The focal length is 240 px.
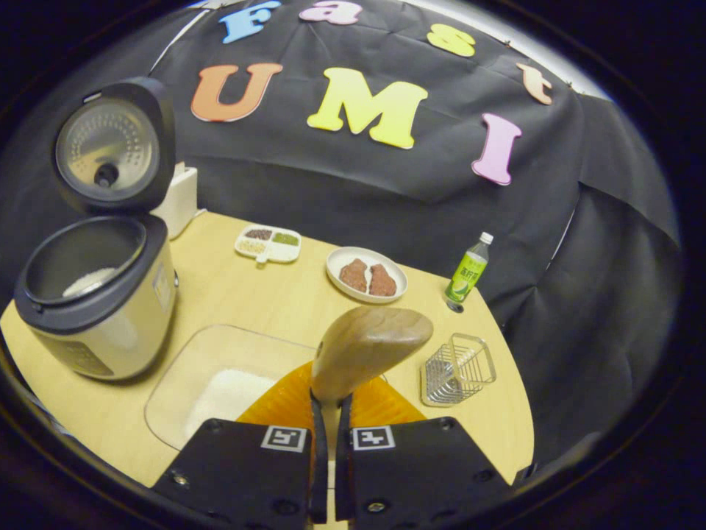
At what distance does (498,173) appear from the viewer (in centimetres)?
67.6

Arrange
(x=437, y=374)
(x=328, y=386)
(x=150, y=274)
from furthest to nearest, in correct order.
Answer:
(x=437, y=374) → (x=150, y=274) → (x=328, y=386)

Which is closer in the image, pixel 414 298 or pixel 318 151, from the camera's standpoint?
pixel 414 298

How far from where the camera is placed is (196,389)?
20.0cm

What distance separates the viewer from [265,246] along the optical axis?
54.3 centimetres

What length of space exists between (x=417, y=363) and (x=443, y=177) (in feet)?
2.14

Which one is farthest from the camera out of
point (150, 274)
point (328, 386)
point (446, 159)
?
point (446, 159)

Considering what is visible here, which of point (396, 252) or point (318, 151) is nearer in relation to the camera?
point (318, 151)

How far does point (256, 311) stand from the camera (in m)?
0.37

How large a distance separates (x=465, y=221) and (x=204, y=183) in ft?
3.08

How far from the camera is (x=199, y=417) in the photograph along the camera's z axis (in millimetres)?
173

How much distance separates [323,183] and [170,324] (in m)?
0.62

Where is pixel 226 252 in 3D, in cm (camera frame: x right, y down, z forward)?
(-29.3, -3.4, 49.3)

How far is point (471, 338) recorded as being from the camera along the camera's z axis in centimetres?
32.3

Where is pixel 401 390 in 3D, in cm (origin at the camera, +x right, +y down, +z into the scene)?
(8.0, 21.7, 31.0)

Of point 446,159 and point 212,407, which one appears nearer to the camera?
point 212,407

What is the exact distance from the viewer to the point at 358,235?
2.644 feet

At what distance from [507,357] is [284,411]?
0.56 metres

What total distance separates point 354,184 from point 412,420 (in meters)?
0.74

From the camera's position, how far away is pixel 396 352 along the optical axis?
73 millimetres

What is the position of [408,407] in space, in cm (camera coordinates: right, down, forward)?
(2.7, 7.3, 8.7)

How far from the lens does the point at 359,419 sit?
0.08 m

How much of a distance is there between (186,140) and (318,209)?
569mm
